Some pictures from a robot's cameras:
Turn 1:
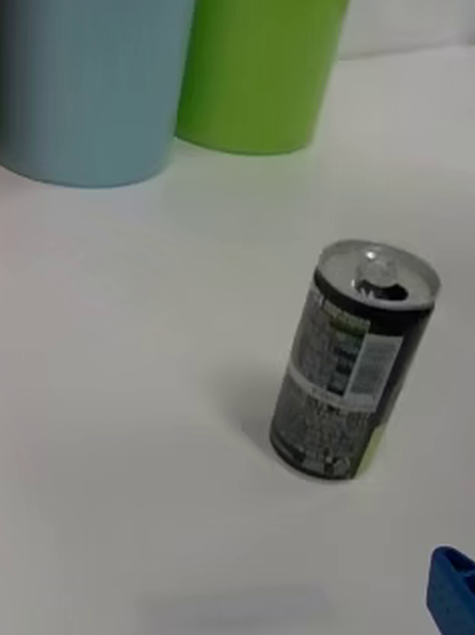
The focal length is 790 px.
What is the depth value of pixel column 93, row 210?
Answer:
Roughly 568 mm.
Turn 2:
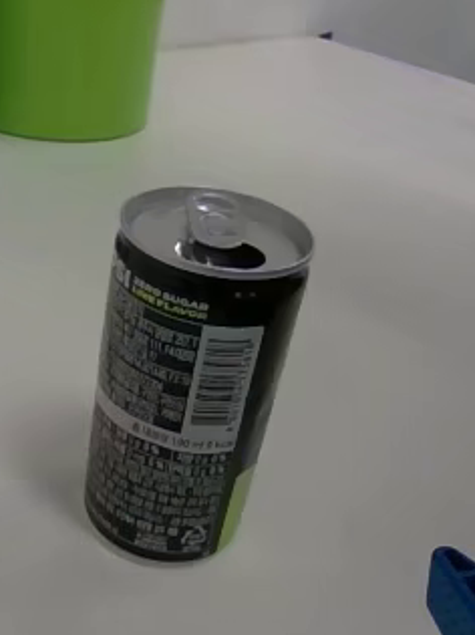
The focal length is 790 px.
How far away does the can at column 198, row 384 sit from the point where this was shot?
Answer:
The camera is 205 mm from the can at column 198, row 384.
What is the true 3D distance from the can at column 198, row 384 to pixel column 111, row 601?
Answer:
Estimated: 73 mm.
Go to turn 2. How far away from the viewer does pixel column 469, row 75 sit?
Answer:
It's about 1461 mm away.
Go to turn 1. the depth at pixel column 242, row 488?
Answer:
That's 368 mm.
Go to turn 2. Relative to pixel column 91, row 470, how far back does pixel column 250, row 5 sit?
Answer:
About 656 mm.
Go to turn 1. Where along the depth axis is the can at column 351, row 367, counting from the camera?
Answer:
Estimated at 343 mm.
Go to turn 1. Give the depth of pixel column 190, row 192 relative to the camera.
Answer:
The depth is 618 mm.
